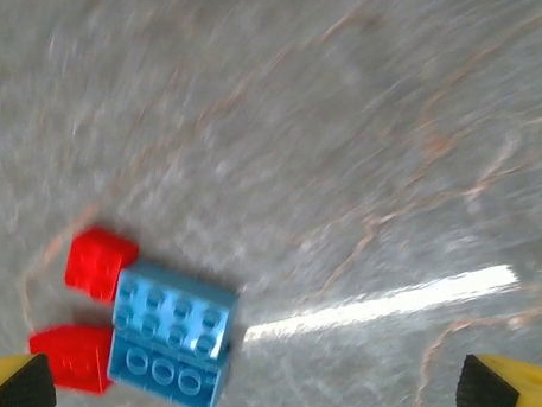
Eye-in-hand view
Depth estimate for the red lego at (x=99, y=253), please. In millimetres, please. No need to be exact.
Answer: 251 mm
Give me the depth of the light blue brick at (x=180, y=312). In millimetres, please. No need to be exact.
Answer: 244 mm
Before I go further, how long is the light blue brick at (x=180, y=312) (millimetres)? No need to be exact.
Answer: 65 mm
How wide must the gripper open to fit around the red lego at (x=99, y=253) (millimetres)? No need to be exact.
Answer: 30 mm
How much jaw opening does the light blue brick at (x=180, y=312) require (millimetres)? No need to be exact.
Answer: 38 mm
